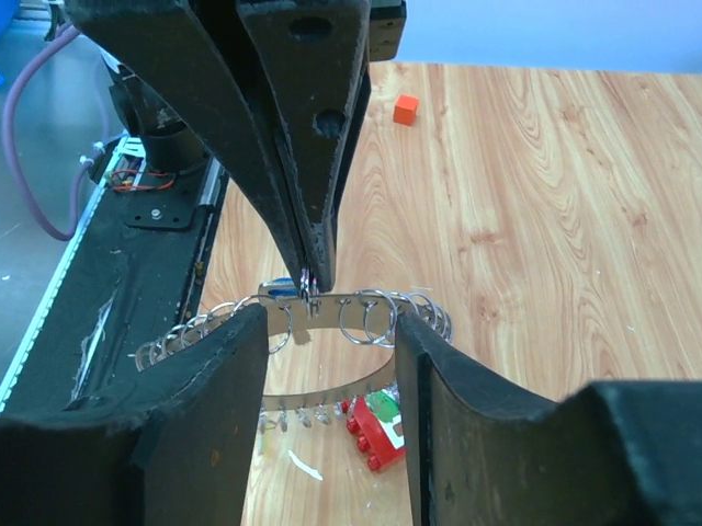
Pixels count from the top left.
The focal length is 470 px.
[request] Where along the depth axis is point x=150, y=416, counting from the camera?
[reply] roughly 68 millimeters
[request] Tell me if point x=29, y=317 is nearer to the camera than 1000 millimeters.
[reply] yep
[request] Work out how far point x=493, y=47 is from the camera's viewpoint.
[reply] roughly 733 millimeters
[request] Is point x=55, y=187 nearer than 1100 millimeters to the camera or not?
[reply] yep
